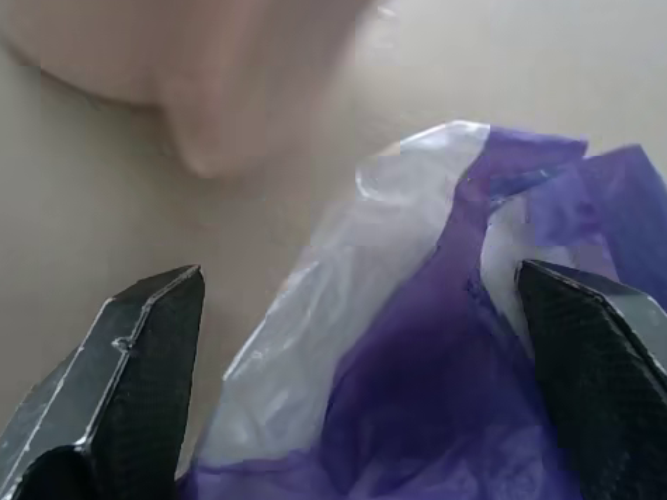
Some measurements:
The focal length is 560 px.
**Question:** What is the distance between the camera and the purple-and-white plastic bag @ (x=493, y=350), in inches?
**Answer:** ~4.1 in

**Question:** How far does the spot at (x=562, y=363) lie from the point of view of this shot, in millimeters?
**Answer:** ~88 mm

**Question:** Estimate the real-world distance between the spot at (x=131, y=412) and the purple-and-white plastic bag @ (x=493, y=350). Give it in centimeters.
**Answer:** ~6.6 cm

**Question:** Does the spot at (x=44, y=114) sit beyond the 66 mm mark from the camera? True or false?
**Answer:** true

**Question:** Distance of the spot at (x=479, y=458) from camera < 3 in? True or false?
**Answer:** false

